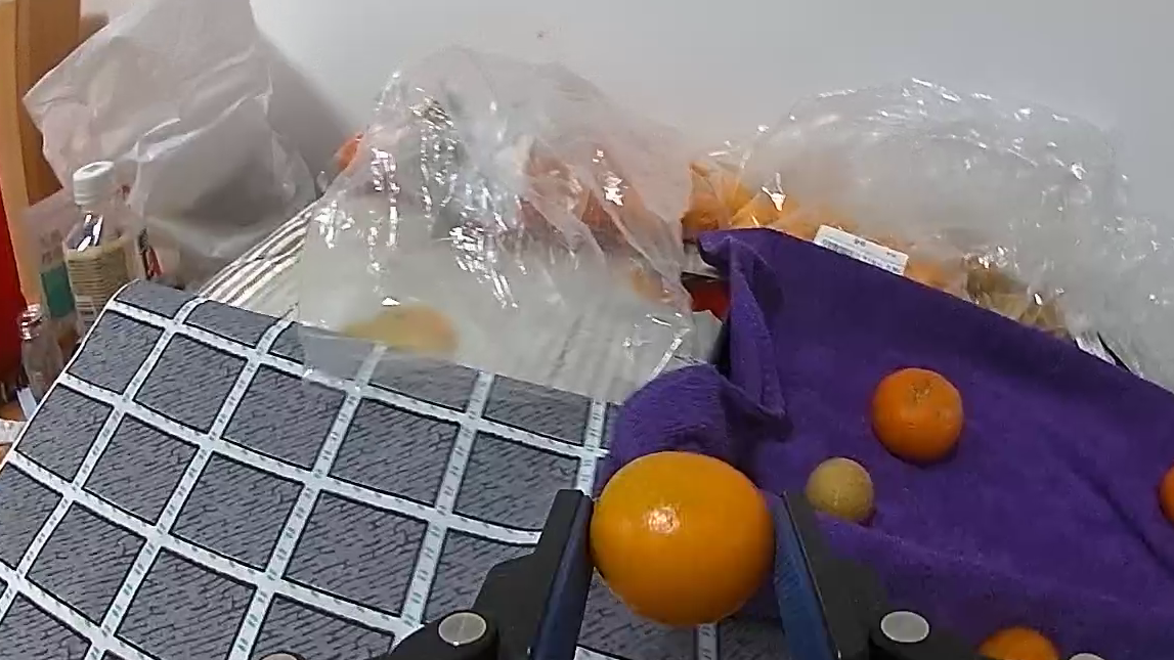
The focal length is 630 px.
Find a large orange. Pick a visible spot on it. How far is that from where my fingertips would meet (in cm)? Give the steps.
Where the fingertips would meet: at (680, 511), depth ≈ 13.1 cm
Large orange: at (681, 535), depth ≈ 10.4 cm
Forward = object depth - fingertip depth = 10.4 - 13.1 = -2.7 cm
Right of the fingertips ≈ 0.0 cm
Down from the fingertips ≈ -0.3 cm
Distance = √(forward² + right² + down²) = √((-2.7)² + 0.0² + (-0.3)²) = 2.7 cm
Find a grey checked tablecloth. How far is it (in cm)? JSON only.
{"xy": [210, 486], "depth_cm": 15.2}
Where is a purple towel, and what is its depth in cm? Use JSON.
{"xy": [1028, 446], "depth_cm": 28.3}
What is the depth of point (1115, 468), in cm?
28.6
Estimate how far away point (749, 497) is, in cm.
11.1
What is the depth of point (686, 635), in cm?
16.7
